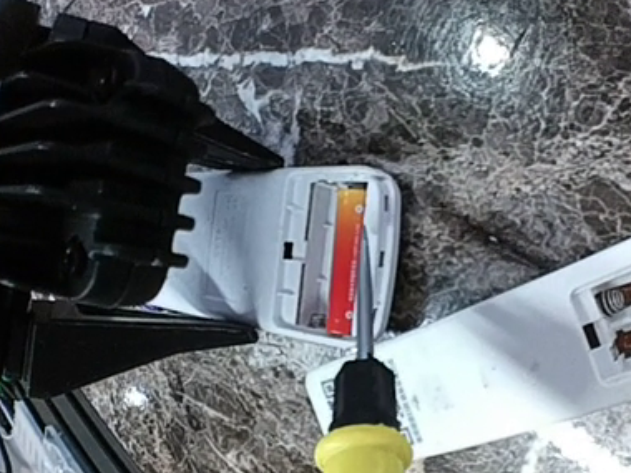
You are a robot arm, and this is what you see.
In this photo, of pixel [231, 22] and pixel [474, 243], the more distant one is pixel [231, 22].
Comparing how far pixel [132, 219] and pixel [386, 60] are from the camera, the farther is pixel [386, 60].
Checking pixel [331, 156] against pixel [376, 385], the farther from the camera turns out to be pixel [331, 156].
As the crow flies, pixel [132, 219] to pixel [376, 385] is 0.062 meters.
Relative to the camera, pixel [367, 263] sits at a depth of 0.161 meters.
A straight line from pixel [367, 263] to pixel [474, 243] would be 0.031 meters long.
